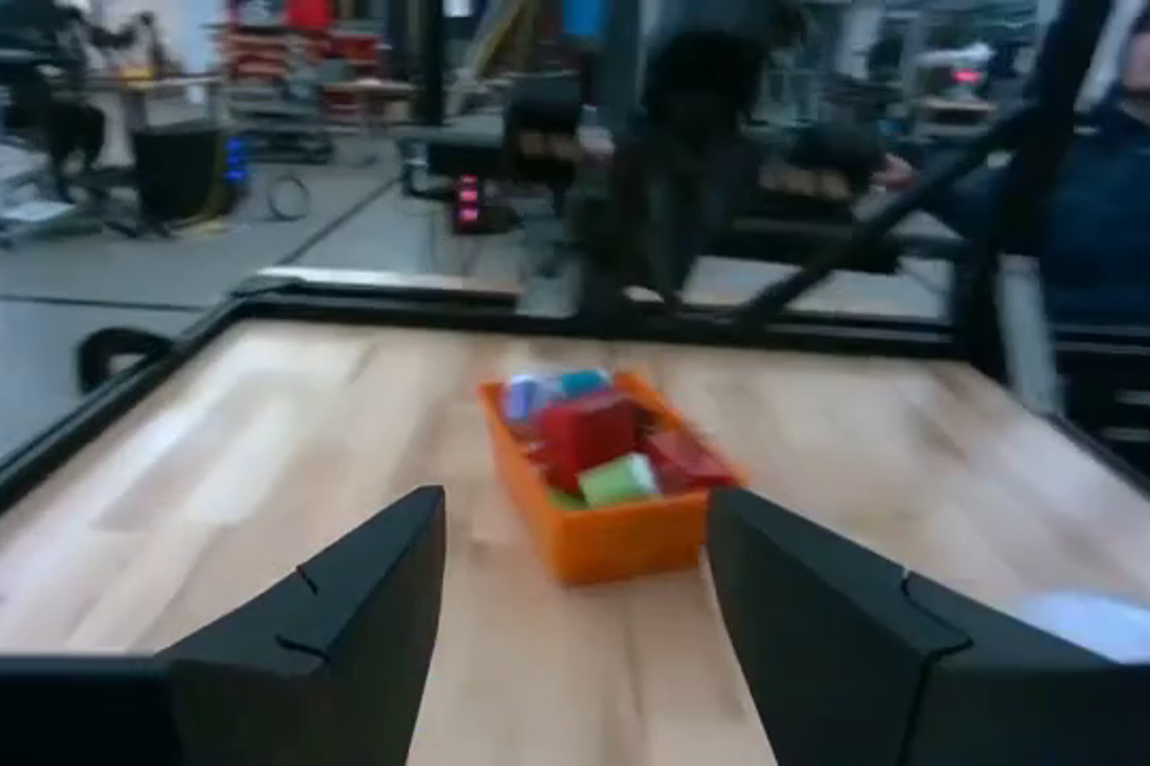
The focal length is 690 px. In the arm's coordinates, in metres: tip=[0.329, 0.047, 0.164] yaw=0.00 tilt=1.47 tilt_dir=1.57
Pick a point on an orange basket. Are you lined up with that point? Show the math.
Orange basket: at (601, 541)
Going straight down, the gripper lands: below the image
Gap right in the image ≈ 0.037 m
Gap up in the image ≈ 0.195 m
Image right, in the arm's axes = (cos(yaw), sin(yaw)) = (cos(0.00), sin(0.00)) = (1.000, 0.000)
Image up, in the arm's axes = (-sin(yaw), cos(yaw)) = (0.000, 1.000)
Move = gap right · image right + gap up · image up = 0.037 · (1.000, 0.000) + 0.195 · (0.000, 1.000) = (0.037, 0.195) m
Goal = tip + move = (0.329, 0.047) + (0.037, 0.195) = (0.366, 0.242) m
Distance to move = √(0.037² + 0.195²) = 0.198 m
Lined up (within 0.02 m)? 0.198 ≥ 0.02, so no
